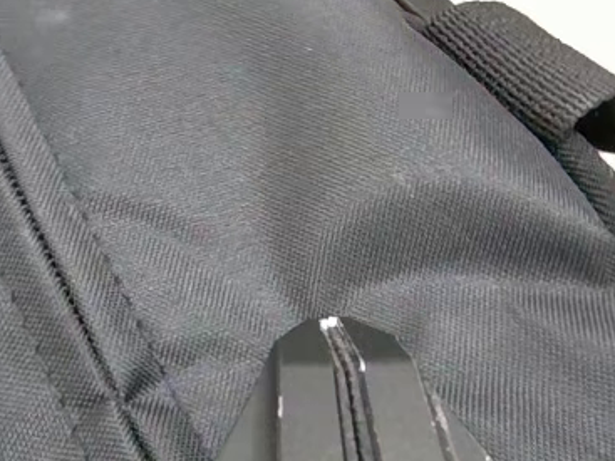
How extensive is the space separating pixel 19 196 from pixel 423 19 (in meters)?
0.091

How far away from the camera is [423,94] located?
0.130 meters

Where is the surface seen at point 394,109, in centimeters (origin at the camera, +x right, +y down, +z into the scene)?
(1.6, -2.2, 12.6)

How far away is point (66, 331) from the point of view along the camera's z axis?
0.098 m

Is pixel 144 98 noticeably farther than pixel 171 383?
Yes

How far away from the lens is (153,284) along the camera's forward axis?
103 millimetres

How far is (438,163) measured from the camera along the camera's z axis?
0.389 feet

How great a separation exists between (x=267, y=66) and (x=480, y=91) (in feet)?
0.138

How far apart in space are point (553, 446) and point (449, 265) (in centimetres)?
3.3

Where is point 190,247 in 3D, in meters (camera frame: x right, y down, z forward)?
(-0.020, 0.003, 0.110)

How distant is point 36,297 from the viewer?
10.2 cm

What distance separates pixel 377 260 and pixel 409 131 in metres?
0.027

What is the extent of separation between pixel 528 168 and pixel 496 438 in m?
0.051

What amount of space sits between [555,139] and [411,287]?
0.132 feet

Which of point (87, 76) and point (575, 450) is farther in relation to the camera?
point (87, 76)

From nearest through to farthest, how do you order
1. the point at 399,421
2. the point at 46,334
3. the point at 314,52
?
the point at 399,421 < the point at 46,334 < the point at 314,52

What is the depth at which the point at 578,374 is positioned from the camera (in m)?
0.101

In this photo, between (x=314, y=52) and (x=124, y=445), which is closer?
(x=124, y=445)

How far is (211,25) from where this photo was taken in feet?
0.473

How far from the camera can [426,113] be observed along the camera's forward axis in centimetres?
12.6

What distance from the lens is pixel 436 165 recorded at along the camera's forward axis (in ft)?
0.388

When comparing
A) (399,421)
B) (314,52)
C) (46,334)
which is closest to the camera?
(399,421)

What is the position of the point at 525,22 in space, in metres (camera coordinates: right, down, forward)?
(0.044, -0.042, 0.138)
